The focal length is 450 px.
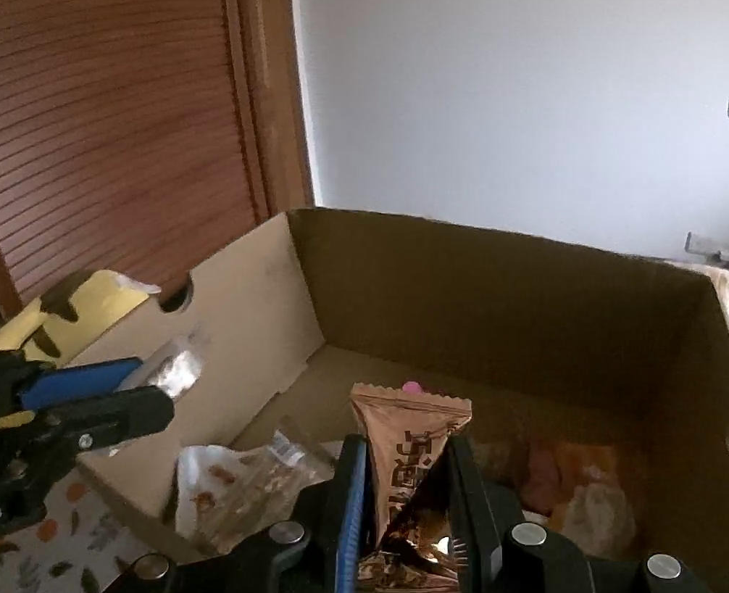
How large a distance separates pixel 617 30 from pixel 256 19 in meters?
1.268

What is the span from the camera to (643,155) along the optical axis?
4.710 ft

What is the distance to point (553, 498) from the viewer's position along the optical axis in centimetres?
21.9

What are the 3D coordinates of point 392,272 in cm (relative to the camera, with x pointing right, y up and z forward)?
(1.9, 1.7, 31.4)

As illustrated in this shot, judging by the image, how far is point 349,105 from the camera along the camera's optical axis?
195.4 centimetres

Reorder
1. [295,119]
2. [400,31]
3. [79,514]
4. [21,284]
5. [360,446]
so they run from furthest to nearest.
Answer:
[295,119], [400,31], [21,284], [79,514], [360,446]

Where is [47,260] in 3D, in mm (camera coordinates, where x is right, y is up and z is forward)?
(-565, 76, 647)

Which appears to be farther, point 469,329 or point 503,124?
point 503,124

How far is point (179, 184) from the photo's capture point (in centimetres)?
90.0

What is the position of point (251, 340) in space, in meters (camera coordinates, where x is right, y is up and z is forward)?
(-0.081, -0.030, 0.312)

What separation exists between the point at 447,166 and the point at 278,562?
1961mm

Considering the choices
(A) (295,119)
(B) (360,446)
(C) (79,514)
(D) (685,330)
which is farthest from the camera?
(A) (295,119)

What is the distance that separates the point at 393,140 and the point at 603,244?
3.384 ft

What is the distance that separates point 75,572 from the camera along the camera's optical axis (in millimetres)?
203

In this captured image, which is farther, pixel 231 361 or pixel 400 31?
pixel 400 31

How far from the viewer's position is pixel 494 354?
0.997 ft

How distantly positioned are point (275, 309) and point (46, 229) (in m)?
0.596

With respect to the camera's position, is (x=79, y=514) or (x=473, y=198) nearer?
(x=79, y=514)

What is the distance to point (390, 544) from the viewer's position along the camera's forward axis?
0.097 metres

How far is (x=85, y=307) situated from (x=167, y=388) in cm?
49.7

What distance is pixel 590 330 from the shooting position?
0.842 ft

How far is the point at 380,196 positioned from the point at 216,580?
2136 millimetres

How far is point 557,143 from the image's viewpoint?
1599 millimetres
